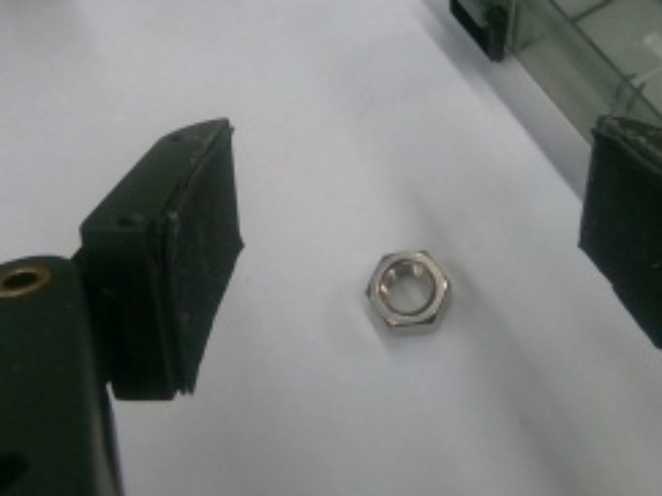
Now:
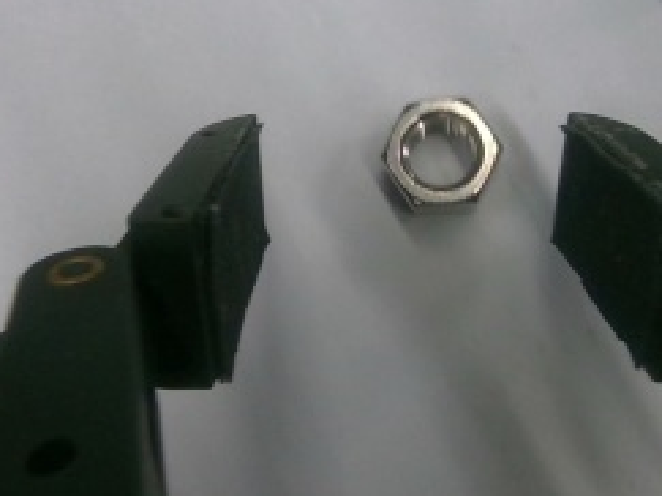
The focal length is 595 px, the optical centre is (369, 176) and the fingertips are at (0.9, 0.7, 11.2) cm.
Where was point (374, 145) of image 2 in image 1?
[361, 286]
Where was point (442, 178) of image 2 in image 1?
[410, 306]
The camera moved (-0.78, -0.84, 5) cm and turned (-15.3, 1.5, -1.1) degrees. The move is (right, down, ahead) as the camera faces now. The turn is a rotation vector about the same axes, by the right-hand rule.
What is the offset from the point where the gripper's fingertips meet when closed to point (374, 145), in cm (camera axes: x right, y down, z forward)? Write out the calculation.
In image 1: (361, 286)
Lens distortion: small
With the camera's turn undone = (361, 286) rotated by (15.3, -1.5, 1.1) degrees = (345, 125)
Parallax in x = 345 − 374 = -29 px
Pixels from centre = 345 − 369 = -24 px
Depth = (focal length × move right − pixels from centre × move ahead) / parallax = (595 × (-0.78) − (-24) × 5) / (-29) = (-464.1 − (-120)) / (-29) = -344.1 / (-29) = 11.9 cm
Right of the camera = (x − centre x) × depth / focal length = (374 − 369) × 11.9 / 595 = 0.1 cm
Down from the camera = (y − centre y) × depth / focal length = (145 − 176) × 11.9 / 595 = -0.6 cm
Offset = (right, down, depth) − fingertips = (0.1, -0.6, 11.9) − (0.9, 0.7, 11.2) = (-0.8, -1.3, 0.7) cm
Would the fingertips close on that exact spot? maybe
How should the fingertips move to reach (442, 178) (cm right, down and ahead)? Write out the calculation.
In image 1: (410, 306)
Lens distortion: small
With the camera's turn undone = (410, 306) rotated by (15.3, -1.5, 1.1) degrees = (393, 146)
Parallax in x = 393 − 442 = -49 px
Pixels from centre = 393 − 369 = 24 px
Depth = (focal length × move right − pixels from centre × move ahead) / parallax = (595 × (-0.78) − 24 × 5) / (-49) = (-464.1 − 120) / (-49) = -584.1 / (-49) = 11.9 cm
Right of the camera = (x − centre x) × depth / focal length = (442 − 369) × 11.9 / 595 = 1.5 cm
Down from the camera = (y − centre y) × depth / focal length = (178 − 176) × 11.9 / 595 = 0.0 cm
Offset = (right, down, depth) − fingertips = (1.5, 0.0, 11.9) − (0.9, 0.7, 11.2) = (0.6, -0.7, 0.7) cm
Would the fingertips close on that exact spot? maybe
